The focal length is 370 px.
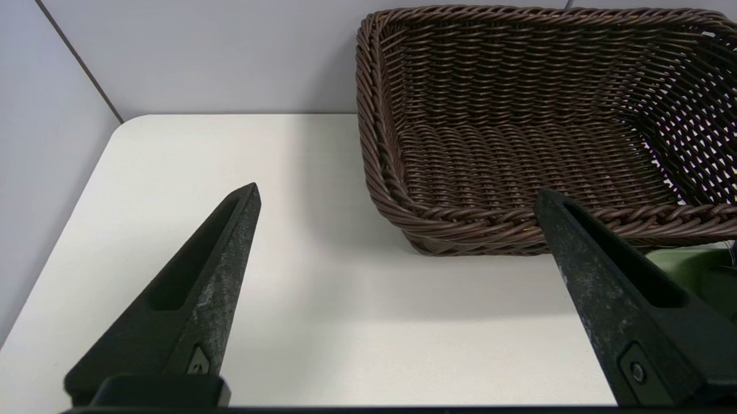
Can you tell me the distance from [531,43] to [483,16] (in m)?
0.049

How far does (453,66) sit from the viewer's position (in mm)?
309

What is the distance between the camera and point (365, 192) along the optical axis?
1.038 ft

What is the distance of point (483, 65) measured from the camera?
1.011 ft

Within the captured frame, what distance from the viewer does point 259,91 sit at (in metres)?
0.349

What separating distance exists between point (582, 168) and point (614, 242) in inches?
10.50

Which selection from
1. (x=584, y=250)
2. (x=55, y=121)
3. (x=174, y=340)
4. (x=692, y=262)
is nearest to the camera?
(x=174, y=340)

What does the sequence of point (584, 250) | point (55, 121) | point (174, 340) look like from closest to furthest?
point (174, 340)
point (584, 250)
point (55, 121)

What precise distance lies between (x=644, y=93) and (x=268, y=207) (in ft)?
1.139

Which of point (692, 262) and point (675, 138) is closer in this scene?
point (692, 262)

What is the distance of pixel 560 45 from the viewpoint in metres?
0.297

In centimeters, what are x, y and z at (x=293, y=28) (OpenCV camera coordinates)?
(-6.1, -14.8, 30.1)

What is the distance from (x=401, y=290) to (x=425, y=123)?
0.163 metres

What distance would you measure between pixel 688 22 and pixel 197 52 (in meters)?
0.398

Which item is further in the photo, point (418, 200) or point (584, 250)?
point (418, 200)

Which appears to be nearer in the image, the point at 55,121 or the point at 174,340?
the point at 174,340

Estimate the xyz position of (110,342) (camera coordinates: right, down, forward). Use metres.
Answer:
(-0.045, 0.023, 0.065)

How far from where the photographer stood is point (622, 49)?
30.3cm

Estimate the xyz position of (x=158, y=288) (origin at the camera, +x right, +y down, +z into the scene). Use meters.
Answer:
(-0.043, 0.016, 0.076)

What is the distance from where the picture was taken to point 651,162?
1.061ft

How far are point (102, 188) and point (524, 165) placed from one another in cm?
36.2

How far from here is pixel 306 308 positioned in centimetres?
25.8

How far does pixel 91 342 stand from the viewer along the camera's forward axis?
0.242 metres
